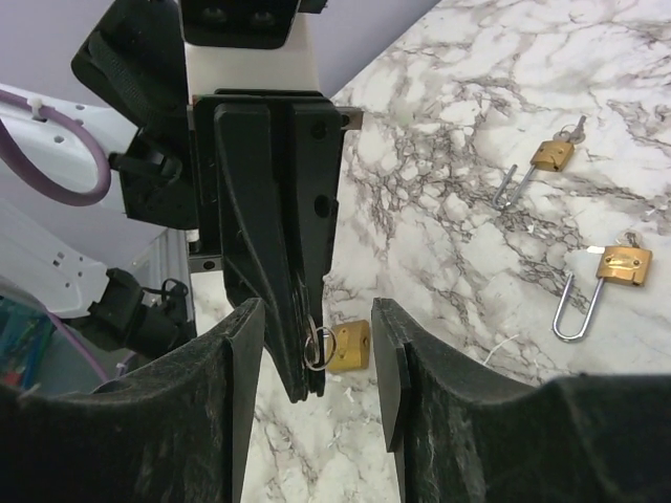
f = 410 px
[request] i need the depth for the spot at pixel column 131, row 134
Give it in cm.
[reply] 28.5 centimetres.
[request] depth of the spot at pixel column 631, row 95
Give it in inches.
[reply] 14.9 inches.
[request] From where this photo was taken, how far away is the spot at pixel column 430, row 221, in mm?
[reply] 437 millimetres.
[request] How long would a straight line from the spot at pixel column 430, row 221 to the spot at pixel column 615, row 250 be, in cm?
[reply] 17.5 centimetres.
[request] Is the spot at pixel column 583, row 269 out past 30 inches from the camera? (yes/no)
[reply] No.
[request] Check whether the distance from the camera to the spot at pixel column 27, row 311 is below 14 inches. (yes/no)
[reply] No.
